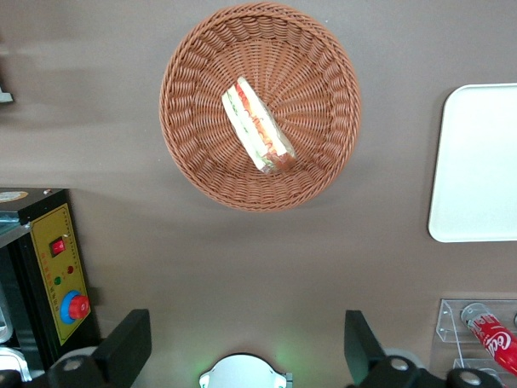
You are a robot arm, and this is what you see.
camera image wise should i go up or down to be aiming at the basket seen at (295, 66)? up
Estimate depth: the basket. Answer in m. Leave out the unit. 0.50
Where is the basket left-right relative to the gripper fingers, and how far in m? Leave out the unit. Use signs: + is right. 0.05
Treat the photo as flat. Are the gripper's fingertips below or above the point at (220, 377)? above
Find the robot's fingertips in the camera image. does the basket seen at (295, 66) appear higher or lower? higher
